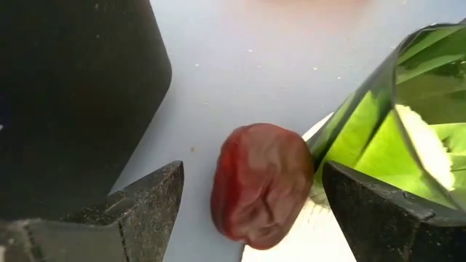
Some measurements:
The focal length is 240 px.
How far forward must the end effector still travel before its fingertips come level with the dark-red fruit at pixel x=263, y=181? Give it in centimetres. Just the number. 1.2
